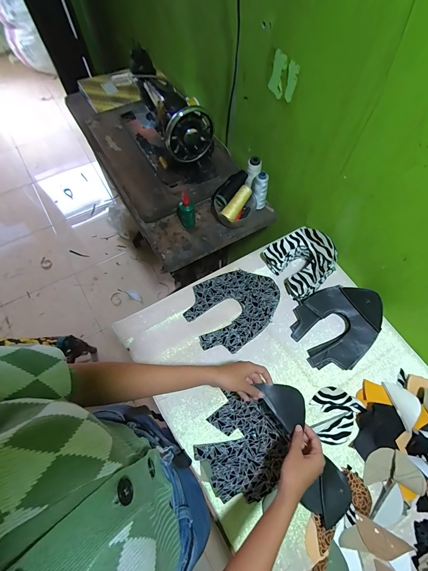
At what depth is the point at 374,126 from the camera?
0.52 m

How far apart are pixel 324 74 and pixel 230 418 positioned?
0.75 metres

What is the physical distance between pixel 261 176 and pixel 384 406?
0.66 metres

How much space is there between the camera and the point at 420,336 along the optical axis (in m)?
0.61

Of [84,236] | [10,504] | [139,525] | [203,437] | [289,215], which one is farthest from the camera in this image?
[84,236]

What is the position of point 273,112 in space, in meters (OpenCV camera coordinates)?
(0.164, -0.453, 0.767)

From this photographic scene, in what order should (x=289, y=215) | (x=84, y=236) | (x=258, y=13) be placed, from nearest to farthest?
(x=258, y=13) → (x=289, y=215) → (x=84, y=236)

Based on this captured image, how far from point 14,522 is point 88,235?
172.4 centimetres

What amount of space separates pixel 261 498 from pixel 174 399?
0.880 feet

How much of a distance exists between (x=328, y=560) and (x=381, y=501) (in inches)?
5.92

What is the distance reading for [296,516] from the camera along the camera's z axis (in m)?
0.48

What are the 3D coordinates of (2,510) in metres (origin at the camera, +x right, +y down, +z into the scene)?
(-0.139, 0.150, 0.173)

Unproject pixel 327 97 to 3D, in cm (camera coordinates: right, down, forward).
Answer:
(23.9, -38.5, 59.3)

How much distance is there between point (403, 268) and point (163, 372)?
0.55 metres

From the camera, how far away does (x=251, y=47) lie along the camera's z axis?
0.71 metres

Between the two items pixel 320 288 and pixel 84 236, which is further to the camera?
pixel 84 236

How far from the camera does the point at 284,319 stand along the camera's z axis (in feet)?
2.25

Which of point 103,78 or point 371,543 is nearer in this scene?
point 371,543

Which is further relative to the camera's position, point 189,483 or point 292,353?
point 292,353

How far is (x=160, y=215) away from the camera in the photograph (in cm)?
84.2

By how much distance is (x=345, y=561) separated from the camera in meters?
0.44

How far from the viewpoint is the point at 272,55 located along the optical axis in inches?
26.85

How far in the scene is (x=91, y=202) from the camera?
1929 mm
